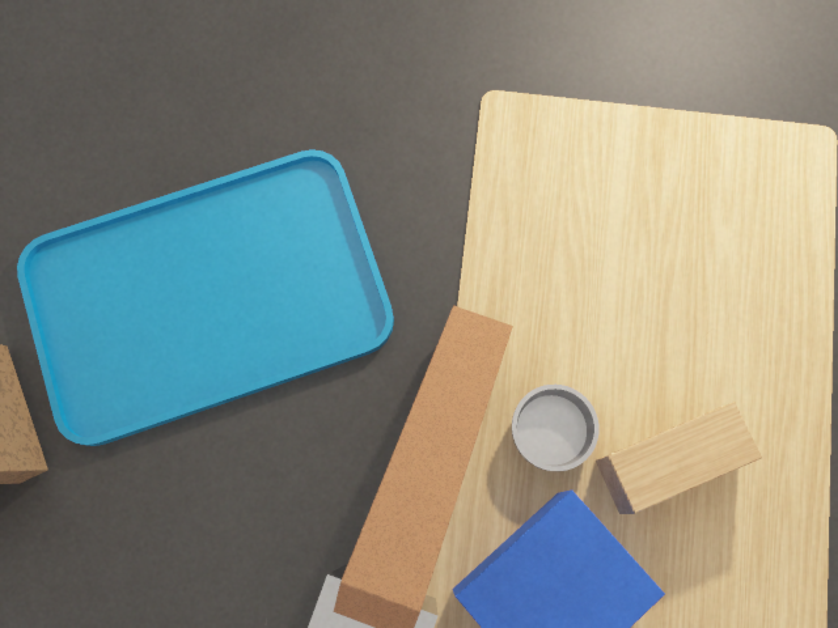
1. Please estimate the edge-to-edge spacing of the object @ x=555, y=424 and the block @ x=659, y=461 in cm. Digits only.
0.7
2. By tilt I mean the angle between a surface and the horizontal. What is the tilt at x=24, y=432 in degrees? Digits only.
79
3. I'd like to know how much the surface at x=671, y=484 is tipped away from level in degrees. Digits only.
0
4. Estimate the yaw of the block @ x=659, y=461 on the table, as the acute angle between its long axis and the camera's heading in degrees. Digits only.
69
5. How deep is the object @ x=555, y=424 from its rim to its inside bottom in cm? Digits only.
1.7
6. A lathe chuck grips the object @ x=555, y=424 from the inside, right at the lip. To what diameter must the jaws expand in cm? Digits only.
4.9
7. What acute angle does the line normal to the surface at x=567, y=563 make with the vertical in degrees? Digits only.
0
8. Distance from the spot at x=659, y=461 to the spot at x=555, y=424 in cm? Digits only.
7.2
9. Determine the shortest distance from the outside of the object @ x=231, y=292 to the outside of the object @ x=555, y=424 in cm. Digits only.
9.6
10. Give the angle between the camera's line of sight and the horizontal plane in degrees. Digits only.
77
